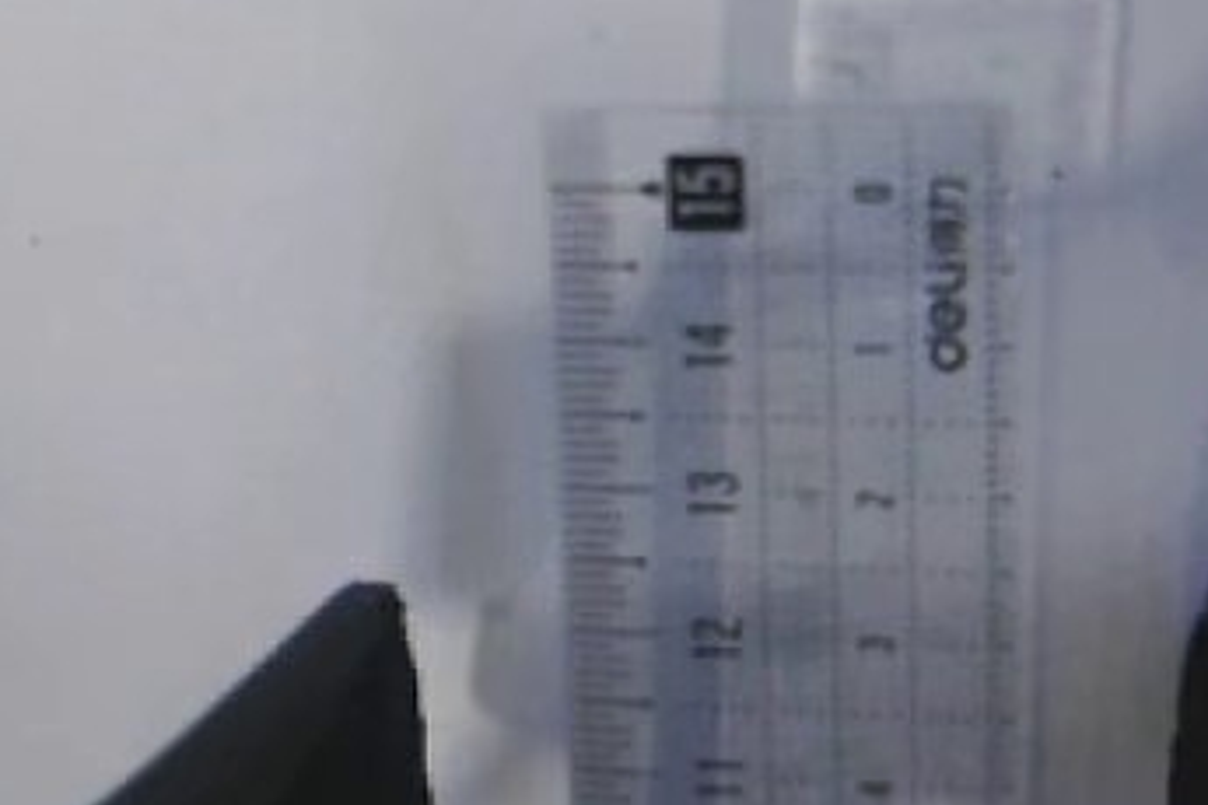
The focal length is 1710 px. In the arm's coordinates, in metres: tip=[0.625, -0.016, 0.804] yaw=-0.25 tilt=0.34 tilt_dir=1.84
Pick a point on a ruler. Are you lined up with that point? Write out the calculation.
Ruler: at (796, 540)
Where the gripper would land: (789, 626)
Error right in the picture ≈ 0.001 m
Error up in the picture ≈ 0.008 m
Picture right, in the arm's axes = (cos(yaw), sin(yaw)) = (cos(-0.25), sin(-0.25)) = (0.969, -0.247)
Picture up, in the arm's axes = (-sin(yaw), cos(yaw)) = (0.247, 0.969)
Move = error right * picture right + error up * picture up = 0.001 * (0.969, -0.247) + 0.008 * (0.247, 0.969) = (0.003, 0.008) m
Target = tip + move = (0.625, -0.016) + (0.003, 0.008) = (0.628, -0.008) m
Length of the move = sqrt(0.003^2 + 0.008^2) = 0.009 m
Lined up (within 0.02 m)? 0.009 < 0.02, so yes
